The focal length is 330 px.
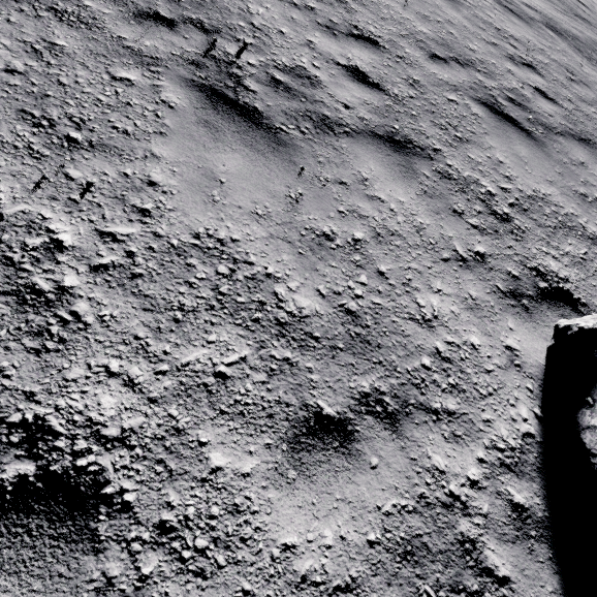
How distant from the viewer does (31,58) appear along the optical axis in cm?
246

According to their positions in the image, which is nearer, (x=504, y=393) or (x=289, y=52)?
(x=504, y=393)

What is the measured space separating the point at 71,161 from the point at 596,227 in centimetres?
560

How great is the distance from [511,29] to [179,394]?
9936mm

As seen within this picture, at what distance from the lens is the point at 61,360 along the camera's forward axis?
5.40 ft

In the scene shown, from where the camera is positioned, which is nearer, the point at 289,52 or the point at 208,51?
the point at 208,51

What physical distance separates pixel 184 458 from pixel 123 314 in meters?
0.85

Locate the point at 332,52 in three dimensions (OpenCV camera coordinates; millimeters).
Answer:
(415, -3084, 4068)

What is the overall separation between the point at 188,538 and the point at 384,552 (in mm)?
989

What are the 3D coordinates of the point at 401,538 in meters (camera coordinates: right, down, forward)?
(0.54, 1.26, 1.79)

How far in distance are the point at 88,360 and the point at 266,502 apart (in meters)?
1.16

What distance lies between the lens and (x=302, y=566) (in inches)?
62.6

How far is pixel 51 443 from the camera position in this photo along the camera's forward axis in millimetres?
1482

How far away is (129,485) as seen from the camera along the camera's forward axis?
1.51 m

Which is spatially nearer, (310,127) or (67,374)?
(67,374)

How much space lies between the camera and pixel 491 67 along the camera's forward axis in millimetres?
5604

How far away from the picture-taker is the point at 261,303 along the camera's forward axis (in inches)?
85.5

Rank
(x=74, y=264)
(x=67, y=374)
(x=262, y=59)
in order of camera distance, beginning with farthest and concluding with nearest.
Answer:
(x=262, y=59), (x=74, y=264), (x=67, y=374)

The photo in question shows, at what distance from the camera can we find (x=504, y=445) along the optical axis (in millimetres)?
2273

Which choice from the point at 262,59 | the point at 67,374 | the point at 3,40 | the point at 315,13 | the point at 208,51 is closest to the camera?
the point at 67,374

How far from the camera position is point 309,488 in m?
1.76

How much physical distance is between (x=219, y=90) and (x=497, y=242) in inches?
121

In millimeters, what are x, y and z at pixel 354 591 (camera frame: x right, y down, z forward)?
(265, 1389, 1616)
